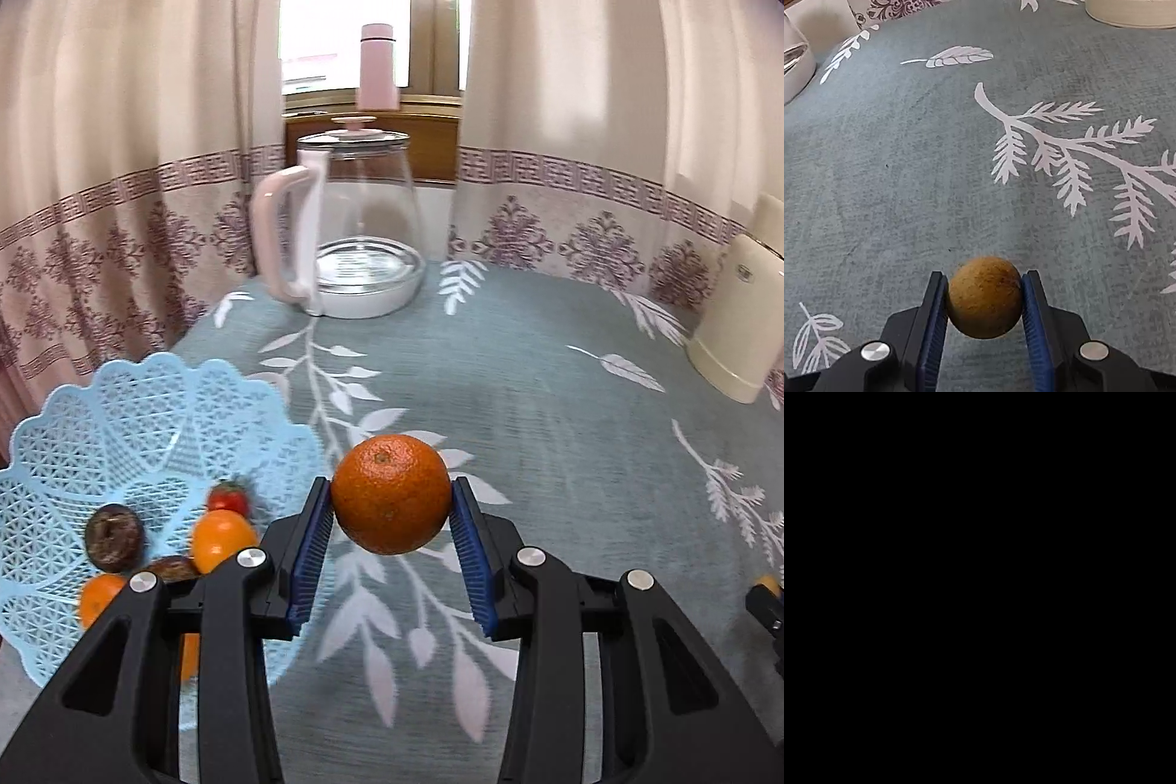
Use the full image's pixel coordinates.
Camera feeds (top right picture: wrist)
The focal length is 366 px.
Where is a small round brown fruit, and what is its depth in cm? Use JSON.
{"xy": [984, 298], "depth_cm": 10.7}
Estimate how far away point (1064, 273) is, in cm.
14.5
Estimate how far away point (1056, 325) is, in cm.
8.8
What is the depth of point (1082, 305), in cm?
13.3
